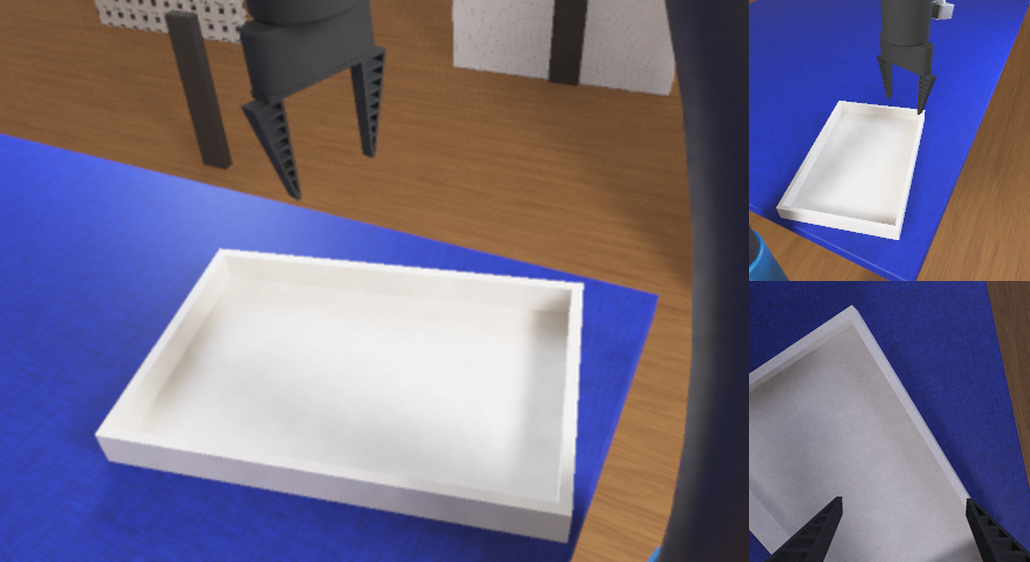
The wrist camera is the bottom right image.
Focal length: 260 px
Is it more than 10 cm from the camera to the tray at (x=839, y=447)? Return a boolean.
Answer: true
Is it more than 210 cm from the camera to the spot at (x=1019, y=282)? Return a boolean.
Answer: false
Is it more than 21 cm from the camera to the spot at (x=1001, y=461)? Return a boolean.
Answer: true
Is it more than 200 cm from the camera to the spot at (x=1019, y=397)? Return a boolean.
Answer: false
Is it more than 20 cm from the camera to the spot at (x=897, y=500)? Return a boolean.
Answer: true
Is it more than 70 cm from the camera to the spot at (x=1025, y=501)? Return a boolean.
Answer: false
